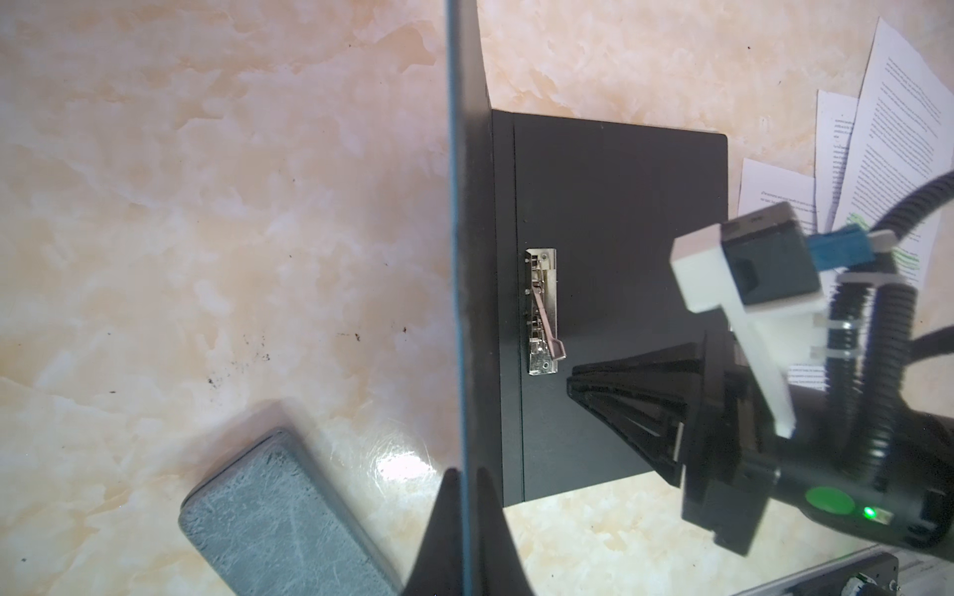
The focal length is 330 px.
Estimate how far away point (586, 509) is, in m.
0.31
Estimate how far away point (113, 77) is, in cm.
19.8
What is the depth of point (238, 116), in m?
0.22
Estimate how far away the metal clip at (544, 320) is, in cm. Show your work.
Physical span ≈ 10.0 cm
Edges: (541, 248), (547, 373)
Apparent span = √((547 - 541)² + (373 - 248)²) = 125 px
Distance from the camera = focal length × physical span / apparent span = 330 × 10.0 / 125 = 26.4 cm
